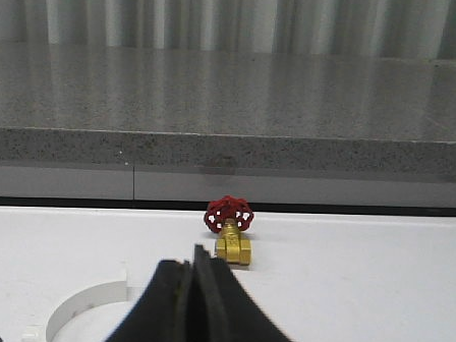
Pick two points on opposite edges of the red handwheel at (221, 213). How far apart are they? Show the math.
Real span ≈ 5.0 cm
Endpoints: (204, 215), (252, 211)
Span in the image = √((252 - 204)² + (215 - 211)²) = 48 px
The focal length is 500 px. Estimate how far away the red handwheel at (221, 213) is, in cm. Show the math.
Distance from the camera = focal length × real span / span in the image = 500 × 5.0 / 48 = 52.1 cm
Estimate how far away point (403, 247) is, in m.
0.527
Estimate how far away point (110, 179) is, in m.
0.589
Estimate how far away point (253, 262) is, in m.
0.496
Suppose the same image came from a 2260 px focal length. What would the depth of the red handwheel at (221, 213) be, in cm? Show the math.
Distance from the camera = focal length × real span / span in the image = 2260 × 5.0 / 48 = 235.4 cm
